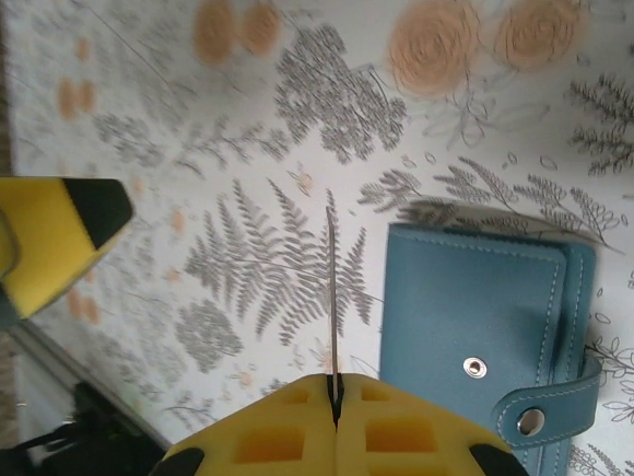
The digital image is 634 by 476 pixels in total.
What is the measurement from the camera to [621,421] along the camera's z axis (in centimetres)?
15.4

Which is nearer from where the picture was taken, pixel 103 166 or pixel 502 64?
pixel 502 64

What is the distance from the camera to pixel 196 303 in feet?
1.03

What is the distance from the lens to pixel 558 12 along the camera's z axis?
0.487 ft

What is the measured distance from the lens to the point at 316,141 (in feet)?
0.73

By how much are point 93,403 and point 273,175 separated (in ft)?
1.10

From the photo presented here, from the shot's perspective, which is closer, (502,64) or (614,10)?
(614,10)

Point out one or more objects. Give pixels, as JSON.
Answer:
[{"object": "card", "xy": [331, 288]}]

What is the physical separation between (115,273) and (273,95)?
0.788ft

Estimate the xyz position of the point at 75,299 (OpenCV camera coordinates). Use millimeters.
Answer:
(-250, 64, 448)

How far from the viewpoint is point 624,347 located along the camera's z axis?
15.0cm

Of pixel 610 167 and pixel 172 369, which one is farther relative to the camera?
pixel 172 369

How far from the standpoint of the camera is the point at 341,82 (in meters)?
0.21

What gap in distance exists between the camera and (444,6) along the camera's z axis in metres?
0.17

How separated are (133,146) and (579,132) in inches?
11.99

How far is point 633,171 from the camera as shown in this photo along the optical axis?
0.14 m

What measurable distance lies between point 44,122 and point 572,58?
47.1 cm

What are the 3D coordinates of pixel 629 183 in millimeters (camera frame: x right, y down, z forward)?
(108, -19, 142)
